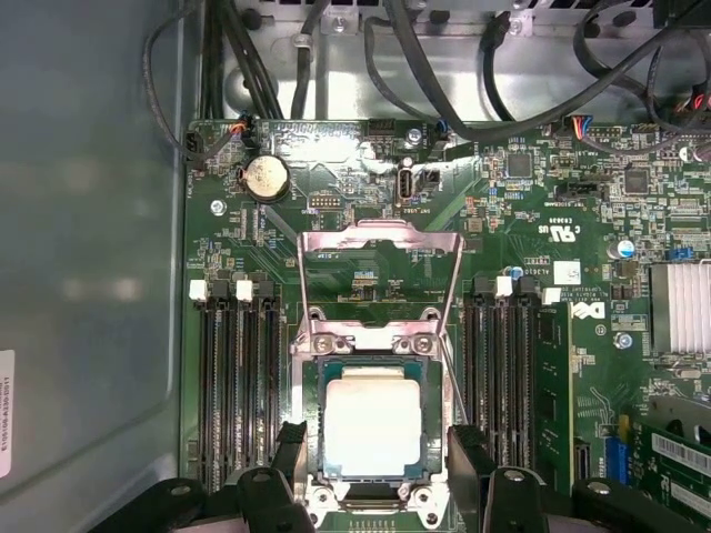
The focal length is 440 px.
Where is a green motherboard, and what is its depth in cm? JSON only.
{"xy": [553, 361], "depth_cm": 19.1}
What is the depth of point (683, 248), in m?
0.211
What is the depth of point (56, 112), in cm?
12.5
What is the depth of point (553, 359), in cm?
19.1
